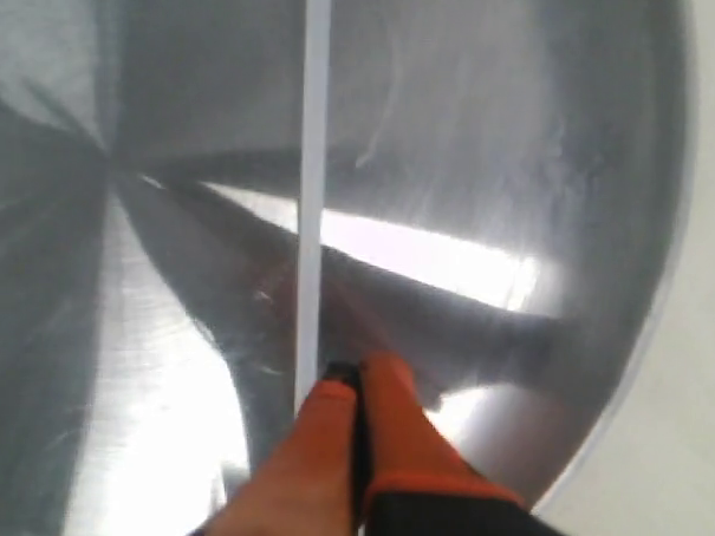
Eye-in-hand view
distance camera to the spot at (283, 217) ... 13.9 cm
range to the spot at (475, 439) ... 15.1 cm
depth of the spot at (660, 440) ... 15.6 cm
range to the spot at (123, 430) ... 14.3 cm
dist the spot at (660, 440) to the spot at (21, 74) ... 18.0 cm
